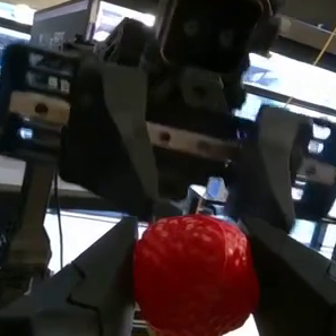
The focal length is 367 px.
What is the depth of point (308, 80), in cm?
396.5
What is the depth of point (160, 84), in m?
0.19
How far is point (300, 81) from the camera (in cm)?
395.1
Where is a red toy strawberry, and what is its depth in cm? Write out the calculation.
Pixel: (195, 279)
Edge pixels: (135, 296), (252, 265)
Span in the image = sqrt((252 - 135)^2 + (296 - 265)^2) = 121 px
Real span ≈ 2.8 cm
Depth = focal length * real span / span in the image = 367 * 2.8 / 121 = 8.5 cm
